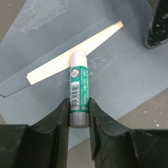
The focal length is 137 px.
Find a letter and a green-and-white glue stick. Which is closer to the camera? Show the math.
Letter: at (69, 56), depth ~ 16.2 cm
Green-and-white glue stick: at (78, 92), depth ~ 12.8 cm
Comparison: 12.8 < 16.2
Answer: green-and-white glue stick
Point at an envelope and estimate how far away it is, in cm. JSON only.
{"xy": [132, 77], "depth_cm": 16.1}
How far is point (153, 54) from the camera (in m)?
0.16
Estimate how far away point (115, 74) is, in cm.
16.1
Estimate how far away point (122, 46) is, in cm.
16.1
